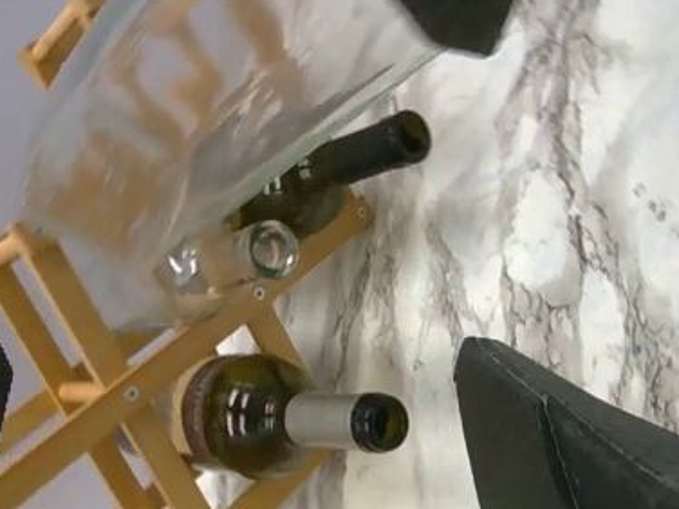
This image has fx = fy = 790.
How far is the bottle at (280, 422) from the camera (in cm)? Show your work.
Actual span ≈ 6.5 cm
Edge pixels: (268, 477), (293, 366)
Apparent span = √((293 − 268)² + (477 − 366)²) = 114 px
Distance from the camera = focal length × actual span ÷ apparent span = 790 × 6.5 ÷ 114 = 45.0 cm
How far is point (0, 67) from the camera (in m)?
0.690
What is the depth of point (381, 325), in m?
0.517
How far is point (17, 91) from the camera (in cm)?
69.6
